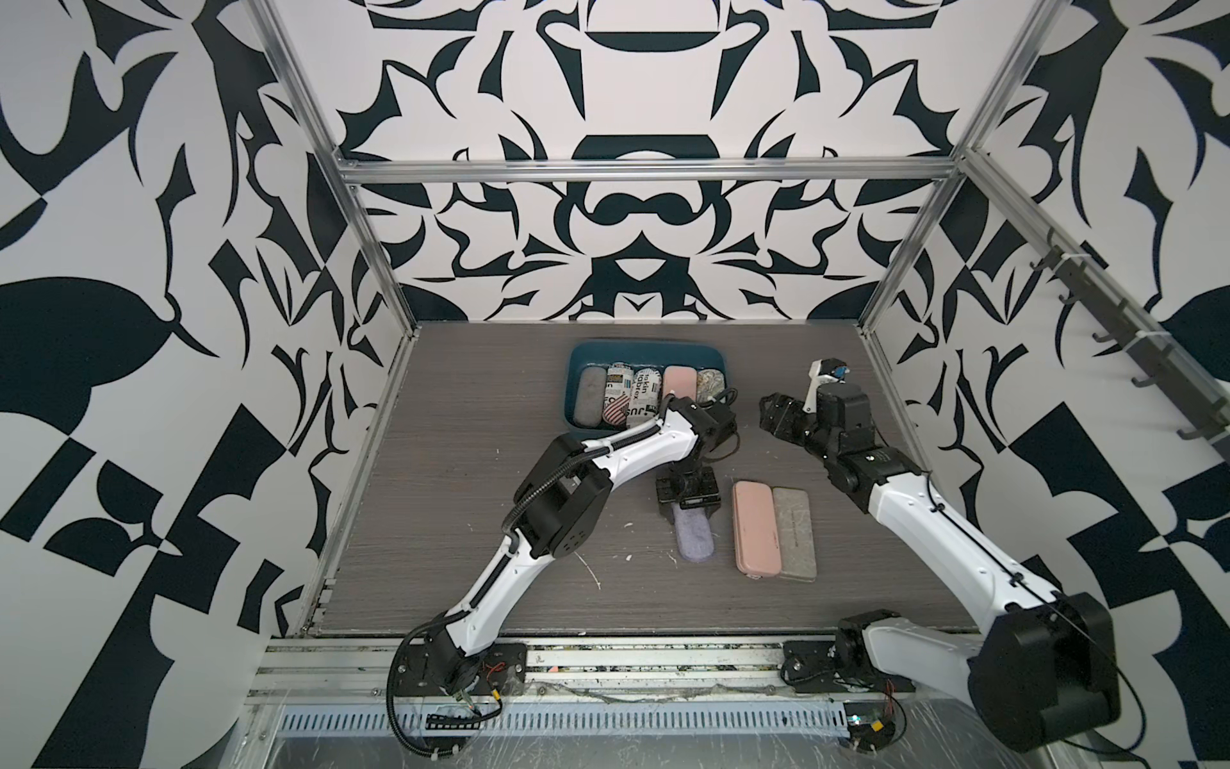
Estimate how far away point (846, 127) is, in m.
0.901
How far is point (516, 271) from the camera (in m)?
1.158
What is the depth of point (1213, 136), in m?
0.554
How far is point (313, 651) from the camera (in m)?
0.785
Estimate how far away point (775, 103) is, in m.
0.872
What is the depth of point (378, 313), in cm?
113.8
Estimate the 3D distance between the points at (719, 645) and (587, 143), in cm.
92.0
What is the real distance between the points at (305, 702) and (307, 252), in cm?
73.7
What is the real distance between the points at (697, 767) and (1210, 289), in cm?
87.2
